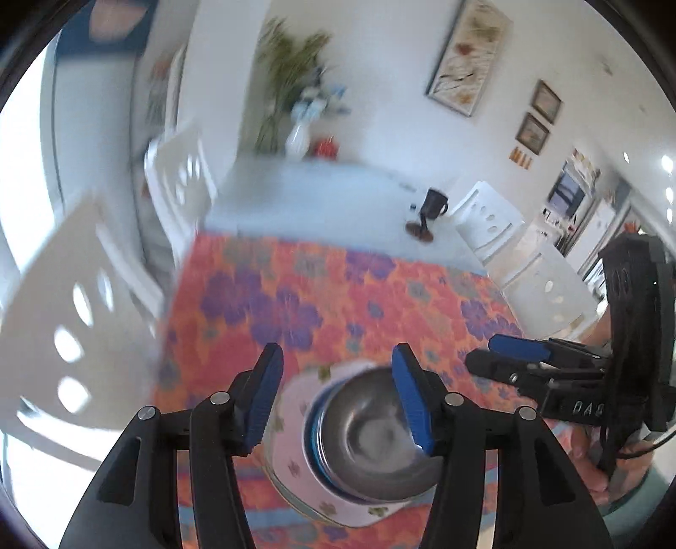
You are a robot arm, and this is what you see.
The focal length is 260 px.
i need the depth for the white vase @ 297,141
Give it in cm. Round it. 87 centimetres
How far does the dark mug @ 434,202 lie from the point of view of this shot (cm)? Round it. 80 centimetres
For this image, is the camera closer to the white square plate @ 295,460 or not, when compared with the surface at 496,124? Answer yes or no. yes
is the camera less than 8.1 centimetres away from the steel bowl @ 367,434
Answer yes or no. no
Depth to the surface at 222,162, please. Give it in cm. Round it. 80 centimetres
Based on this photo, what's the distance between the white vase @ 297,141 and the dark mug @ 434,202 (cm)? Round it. 55 centimetres
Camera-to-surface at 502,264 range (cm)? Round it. 101 centimetres
